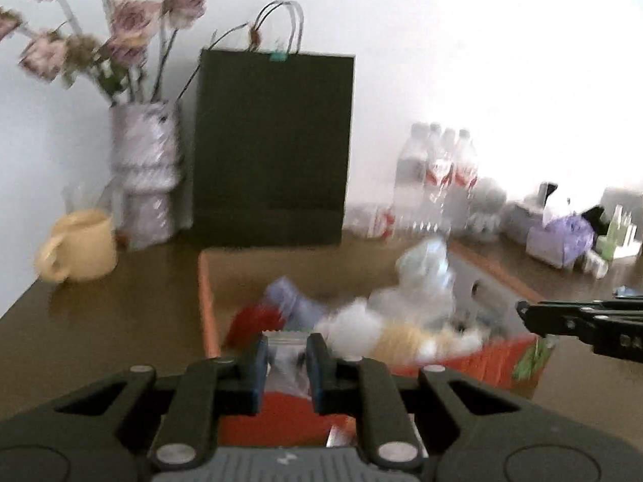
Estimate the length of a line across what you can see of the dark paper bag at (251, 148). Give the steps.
Real size ≈ 24.8 cm
Endpoints: (195, 146), (348, 154)
Size in the image = √((348 - 195)² + (154 - 146)²) = 153 px
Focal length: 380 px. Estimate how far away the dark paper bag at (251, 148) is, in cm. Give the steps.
Distance from the camera = focal length · real size / size in the image = 380 · 24.8 / 153 = 61.6 cm
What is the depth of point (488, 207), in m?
0.729
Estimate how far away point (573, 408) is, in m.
0.274
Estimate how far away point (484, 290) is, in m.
0.422
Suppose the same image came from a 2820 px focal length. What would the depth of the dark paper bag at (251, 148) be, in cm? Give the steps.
Distance from the camera = focal length · real size / size in the image = 2820 · 24.8 / 153 = 457.1 cm
